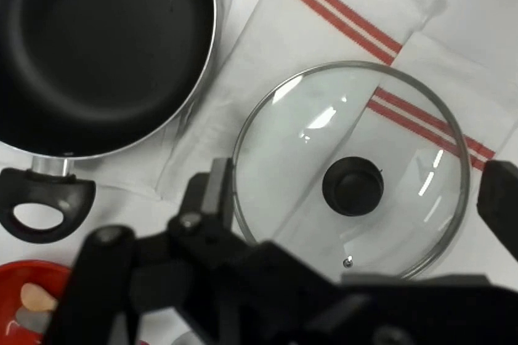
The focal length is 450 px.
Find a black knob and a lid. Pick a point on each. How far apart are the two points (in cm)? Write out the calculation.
Black knob: at (352, 185), depth: about 44.6 cm
Lid: at (352, 154), depth: about 48.2 cm
Gap across the image: about 2.9 cm
Depth gap = 48.2 - 44.6 = 3.6 cm
Total distance = sqrt(gap across the image^2 + depth gap^2) = sqrt(2.9^2 + 3.6^2) = 4.6 cm
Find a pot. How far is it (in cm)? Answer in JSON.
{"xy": [64, 14], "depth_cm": 46.4}
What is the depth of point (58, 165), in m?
0.400
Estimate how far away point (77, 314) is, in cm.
8.6
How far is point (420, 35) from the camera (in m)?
0.466
